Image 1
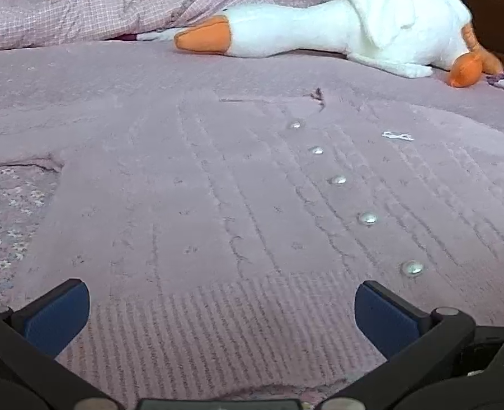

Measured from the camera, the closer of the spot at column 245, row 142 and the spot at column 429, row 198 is the spot at column 429, row 198.
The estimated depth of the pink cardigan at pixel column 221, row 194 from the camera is thirty-two centimetres.
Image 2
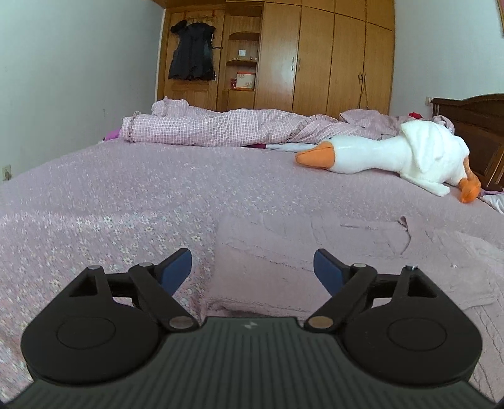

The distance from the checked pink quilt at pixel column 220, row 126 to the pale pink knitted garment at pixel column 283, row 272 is seventy centimetres.
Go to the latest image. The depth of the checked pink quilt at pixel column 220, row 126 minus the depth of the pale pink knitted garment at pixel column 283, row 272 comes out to fifty-eight centimetres.
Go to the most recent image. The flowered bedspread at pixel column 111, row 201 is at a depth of thirty-seven centimetres.
